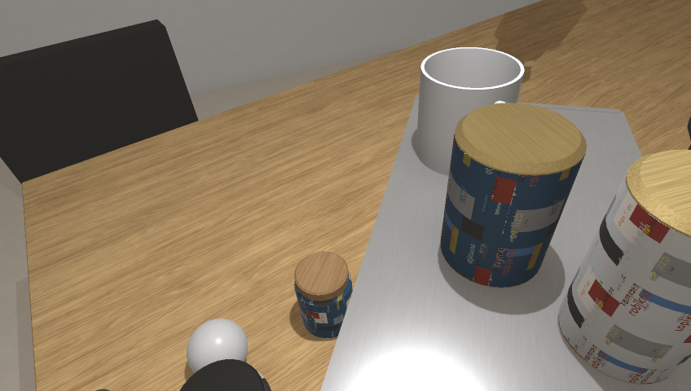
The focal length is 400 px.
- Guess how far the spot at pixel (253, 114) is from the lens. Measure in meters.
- 0.930 meters
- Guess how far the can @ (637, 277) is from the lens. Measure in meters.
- 0.188 meters
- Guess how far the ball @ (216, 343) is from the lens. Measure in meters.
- 0.433 meters
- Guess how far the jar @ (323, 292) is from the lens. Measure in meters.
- 0.436 meters
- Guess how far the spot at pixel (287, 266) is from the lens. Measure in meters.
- 0.587 meters
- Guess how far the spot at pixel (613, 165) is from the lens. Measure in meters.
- 0.379 meters
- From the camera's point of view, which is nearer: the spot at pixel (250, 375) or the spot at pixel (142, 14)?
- the spot at pixel (250, 375)
